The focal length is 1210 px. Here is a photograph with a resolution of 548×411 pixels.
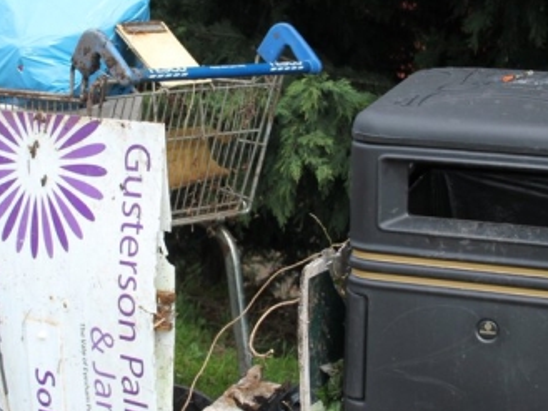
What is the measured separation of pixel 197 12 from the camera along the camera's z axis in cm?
617

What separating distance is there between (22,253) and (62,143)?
411 millimetres

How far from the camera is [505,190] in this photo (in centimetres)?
361

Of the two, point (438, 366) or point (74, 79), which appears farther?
point (74, 79)

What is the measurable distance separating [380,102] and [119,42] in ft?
4.39

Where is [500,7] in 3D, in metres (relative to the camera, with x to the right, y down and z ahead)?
(0.98, -0.86, 5.28)

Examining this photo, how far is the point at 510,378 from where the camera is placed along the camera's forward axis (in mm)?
3319

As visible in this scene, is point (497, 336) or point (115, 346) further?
point (115, 346)

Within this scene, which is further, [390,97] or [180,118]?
[180,118]

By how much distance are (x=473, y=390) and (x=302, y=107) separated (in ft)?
6.81

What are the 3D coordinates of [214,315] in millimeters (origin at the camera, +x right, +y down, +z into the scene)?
(-351, 642, 7041)

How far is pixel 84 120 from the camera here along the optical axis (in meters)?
3.88

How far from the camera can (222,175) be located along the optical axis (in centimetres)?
443

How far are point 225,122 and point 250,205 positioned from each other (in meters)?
0.38

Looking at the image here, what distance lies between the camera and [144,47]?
4.35 m

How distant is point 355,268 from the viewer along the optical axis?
341cm

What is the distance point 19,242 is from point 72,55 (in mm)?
674

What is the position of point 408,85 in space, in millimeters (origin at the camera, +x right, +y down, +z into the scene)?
(415, -369, 3743)

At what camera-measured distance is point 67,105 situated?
4.33 m

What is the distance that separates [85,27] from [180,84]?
1.89 feet

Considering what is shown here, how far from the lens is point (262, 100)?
445 cm
